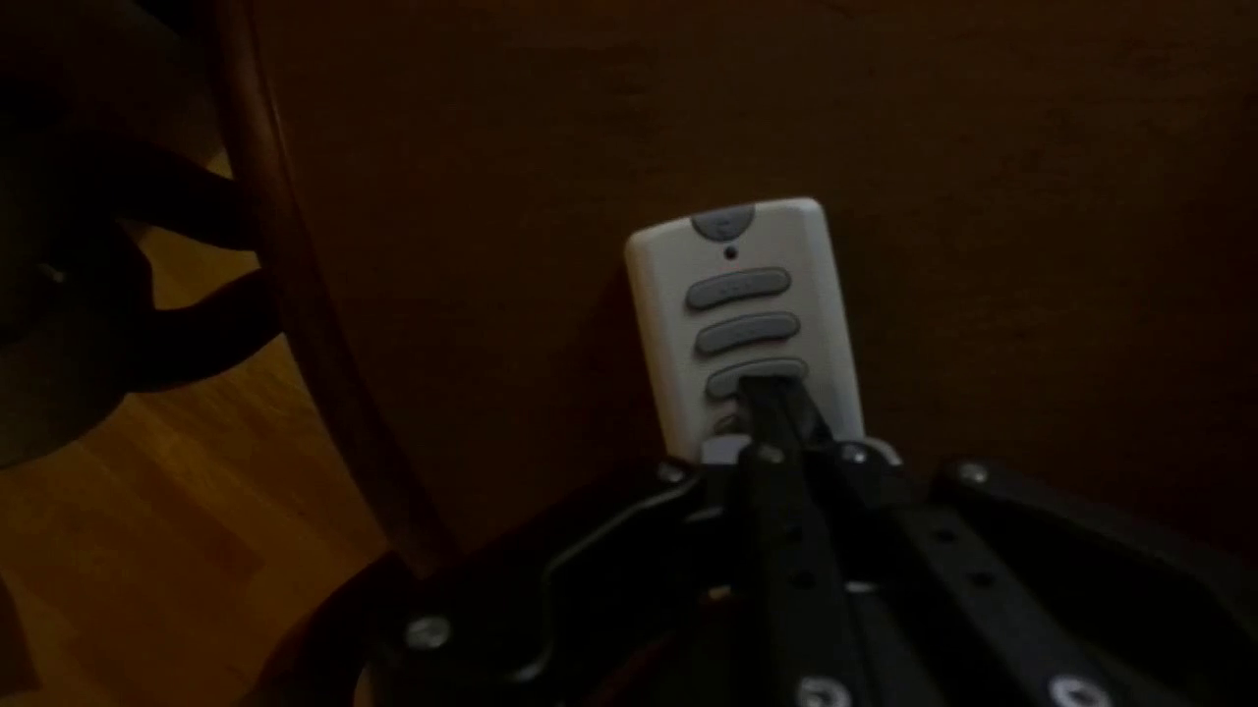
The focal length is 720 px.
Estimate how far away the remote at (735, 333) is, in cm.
17.6
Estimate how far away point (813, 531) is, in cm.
9.9
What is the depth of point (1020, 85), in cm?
19.1
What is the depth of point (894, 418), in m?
0.20
